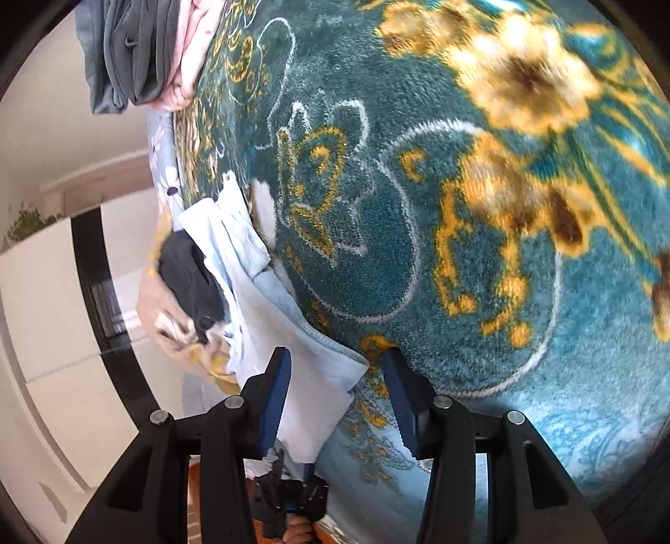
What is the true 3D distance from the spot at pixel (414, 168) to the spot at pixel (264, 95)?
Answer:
roughly 114 millimetres
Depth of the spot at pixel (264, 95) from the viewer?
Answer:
roughly 119 millimetres
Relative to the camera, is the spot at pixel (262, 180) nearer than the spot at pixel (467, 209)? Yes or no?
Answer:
no
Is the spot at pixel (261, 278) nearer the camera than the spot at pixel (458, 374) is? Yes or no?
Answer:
no
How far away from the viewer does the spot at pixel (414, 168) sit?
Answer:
roughly 74 millimetres
